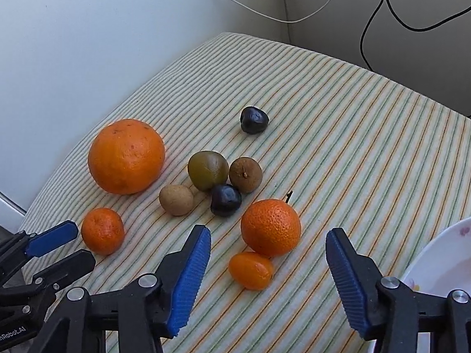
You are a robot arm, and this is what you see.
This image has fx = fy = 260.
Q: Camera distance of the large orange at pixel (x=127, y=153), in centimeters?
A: 18.2 centimeters
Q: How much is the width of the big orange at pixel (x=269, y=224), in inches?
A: 1.4 inches
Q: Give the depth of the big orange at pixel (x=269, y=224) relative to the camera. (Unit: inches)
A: 5.7 inches
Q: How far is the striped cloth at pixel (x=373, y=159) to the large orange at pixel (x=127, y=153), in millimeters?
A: 197 millimeters
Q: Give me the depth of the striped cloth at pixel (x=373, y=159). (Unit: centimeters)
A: 19.3 centimeters
